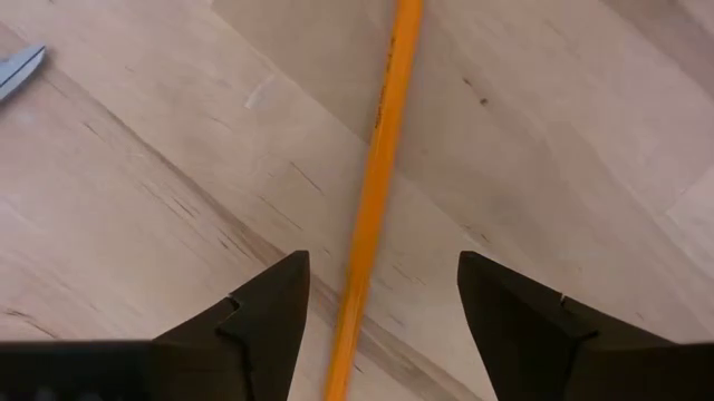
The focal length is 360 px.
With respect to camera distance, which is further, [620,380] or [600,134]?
[600,134]

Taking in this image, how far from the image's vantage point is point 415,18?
0.114 m

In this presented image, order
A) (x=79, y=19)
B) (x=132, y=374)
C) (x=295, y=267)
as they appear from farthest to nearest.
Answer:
(x=79, y=19) → (x=295, y=267) → (x=132, y=374)

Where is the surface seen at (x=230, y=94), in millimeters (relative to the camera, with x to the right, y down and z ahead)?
(-44, -36, 119)

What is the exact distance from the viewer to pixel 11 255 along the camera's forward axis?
0.126m

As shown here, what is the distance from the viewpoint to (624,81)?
118 mm

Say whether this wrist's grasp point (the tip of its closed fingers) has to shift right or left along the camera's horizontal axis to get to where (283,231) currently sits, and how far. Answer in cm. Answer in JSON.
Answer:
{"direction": "left", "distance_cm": 3.8}

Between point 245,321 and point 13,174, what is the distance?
118 millimetres

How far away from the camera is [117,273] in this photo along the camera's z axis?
126 mm

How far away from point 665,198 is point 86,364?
161 mm

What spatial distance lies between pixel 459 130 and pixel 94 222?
0.130m

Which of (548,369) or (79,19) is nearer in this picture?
(548,369)

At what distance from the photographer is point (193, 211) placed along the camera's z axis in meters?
0.124

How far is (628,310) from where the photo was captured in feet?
0.428

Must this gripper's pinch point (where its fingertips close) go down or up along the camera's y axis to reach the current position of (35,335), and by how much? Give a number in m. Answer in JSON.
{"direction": "down", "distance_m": 0.031}

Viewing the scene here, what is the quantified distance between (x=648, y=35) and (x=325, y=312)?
14.4 centimetres

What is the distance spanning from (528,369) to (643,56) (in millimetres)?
111

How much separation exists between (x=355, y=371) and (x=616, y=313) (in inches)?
3.89

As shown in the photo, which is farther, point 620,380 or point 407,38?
point 407,38

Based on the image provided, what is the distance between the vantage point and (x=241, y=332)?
0.192ft

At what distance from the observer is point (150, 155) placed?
0.121 meters

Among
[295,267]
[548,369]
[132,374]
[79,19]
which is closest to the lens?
[132,374]

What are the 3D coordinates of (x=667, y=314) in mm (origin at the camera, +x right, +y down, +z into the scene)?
(113, 42, 131)

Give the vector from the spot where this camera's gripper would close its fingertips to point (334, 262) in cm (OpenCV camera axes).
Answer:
(-2.0, 0.3, 1.9)

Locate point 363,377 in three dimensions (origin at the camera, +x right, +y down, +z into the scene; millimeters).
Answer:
(1, 67, 135)

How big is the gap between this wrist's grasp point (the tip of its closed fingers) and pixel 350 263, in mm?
23

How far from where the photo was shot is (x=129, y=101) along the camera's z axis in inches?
4.63
